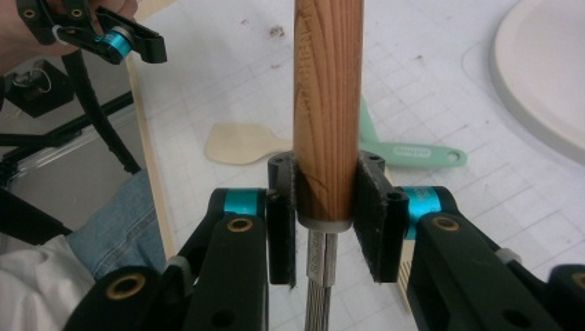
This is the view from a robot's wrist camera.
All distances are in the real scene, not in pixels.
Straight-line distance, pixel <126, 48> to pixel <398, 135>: 7.7 inches.
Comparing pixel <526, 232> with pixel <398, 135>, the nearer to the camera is pixel <526, 232>.
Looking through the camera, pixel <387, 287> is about 7.2 inches away.
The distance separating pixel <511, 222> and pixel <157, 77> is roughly 14.2 inches.
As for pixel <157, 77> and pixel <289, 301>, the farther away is pixel <157, 77>.
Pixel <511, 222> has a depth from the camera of 7.3 inches.
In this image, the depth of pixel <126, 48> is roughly 7.1 inches.
